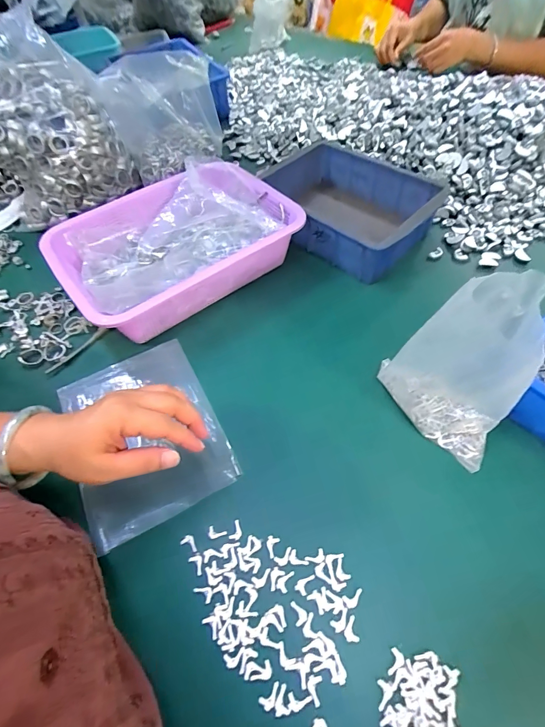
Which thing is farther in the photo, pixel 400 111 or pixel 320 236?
pixel 400 111

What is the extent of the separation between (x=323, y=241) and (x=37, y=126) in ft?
1.415

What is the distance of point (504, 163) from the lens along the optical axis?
0.561m

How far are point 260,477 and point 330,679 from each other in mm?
161

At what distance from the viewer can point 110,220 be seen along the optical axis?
0.514m

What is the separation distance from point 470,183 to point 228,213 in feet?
1.279

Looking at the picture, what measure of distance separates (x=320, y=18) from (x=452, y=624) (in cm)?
272.8

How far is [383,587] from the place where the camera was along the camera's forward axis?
0.304 m

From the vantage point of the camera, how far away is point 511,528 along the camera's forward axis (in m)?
0.326

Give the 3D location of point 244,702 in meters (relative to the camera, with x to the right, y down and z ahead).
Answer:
(-0.020, 0.246, 0.268)

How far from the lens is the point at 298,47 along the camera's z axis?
0.994 metres

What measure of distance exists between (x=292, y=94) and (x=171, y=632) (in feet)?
3.156

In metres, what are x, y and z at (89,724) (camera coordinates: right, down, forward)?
(-0.098, 0.193, 0.198)

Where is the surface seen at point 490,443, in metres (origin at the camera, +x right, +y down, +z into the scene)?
(0.217, 0.080, 0.362)

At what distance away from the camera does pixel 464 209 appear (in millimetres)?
567

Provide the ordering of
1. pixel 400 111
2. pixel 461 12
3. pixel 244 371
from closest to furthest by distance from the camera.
pixel 244 371 < pixel 400 111 < pixel 461 12

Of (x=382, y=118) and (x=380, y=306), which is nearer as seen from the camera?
(x=380, y=306)

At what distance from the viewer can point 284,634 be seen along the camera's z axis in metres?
0.290

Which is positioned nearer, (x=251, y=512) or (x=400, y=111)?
(x=251, y=512)

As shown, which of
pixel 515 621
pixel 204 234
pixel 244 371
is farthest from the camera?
pixel 204 234

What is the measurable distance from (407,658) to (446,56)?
43.68 inches

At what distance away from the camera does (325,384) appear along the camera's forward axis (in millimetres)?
427

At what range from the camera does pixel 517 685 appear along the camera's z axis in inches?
10.25
